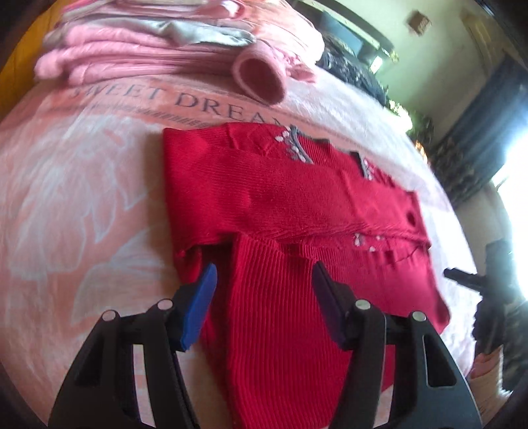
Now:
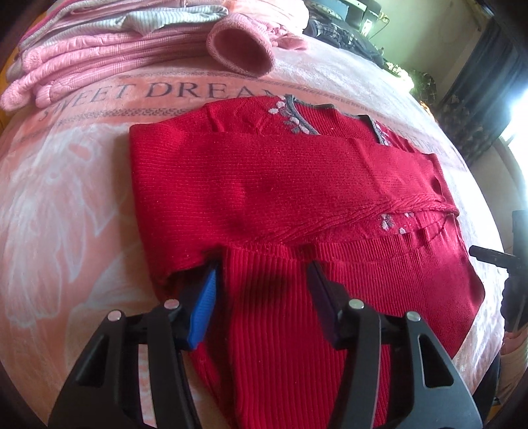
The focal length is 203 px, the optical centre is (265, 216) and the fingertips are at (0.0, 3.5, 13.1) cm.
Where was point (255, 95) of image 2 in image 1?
[266, 122]
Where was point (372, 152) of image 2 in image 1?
[355, 183]
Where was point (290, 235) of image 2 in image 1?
[281, 235]
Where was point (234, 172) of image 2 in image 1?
[244, 183]
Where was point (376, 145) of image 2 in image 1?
[360, 178]
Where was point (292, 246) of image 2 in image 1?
[282, 243]
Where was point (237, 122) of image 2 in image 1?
[249, 143]
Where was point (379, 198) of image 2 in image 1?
[353, 219]
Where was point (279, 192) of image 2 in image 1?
[277, 203]
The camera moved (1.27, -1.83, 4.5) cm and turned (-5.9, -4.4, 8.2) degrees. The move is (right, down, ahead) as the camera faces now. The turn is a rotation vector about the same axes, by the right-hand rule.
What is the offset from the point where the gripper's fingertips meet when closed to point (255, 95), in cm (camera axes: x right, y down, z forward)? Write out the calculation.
Match in image 1: (266, 122)
Lens distortion: large, but it mostly cancels out here
Without the rotation = (266, 122) rotated by (5.9, 4.4, -8.2) degrees = (266, 95)
Disparity in x = 266 - 255 = 11 px
Pixels from centre = 266 - 265 = 1 px
Depth = (focal length · move right - pixels from centre · move ahead) / disparity = (203 · 1.27 - 1 · 4.5) / 11 = (257.81 - 4.5) / 11 = 253.31 / 11 = 23.0 cm
Right of the camera ≈ -1.2 cm
Down from the camera ≈ -15.7 cm
From the fingertips = (right, down, depth) - fingertips = (-1.2, -15.7, 23.0) - (0.0, 3.5, 13.1) = (-1.2, -19.2, 9.9) cm
Would the fingertips close on that exact spot? no
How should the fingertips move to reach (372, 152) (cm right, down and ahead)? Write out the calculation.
Match in image 1: (355, 183)
Lens distortion: too large to triangulate
Depth ≈ 21.8 cm
Right of the camera ≈ 13.3 cm
Down from the camera ≈ -8.0 cm
From the fingertips = (right, down, depth) - fingertips = (13.3, -8.0, 21.8) - (0.0, 3.5, 13.1) = (13.3, -11.5, 8.7) cm
Would the fingertips close on that exact spot? no
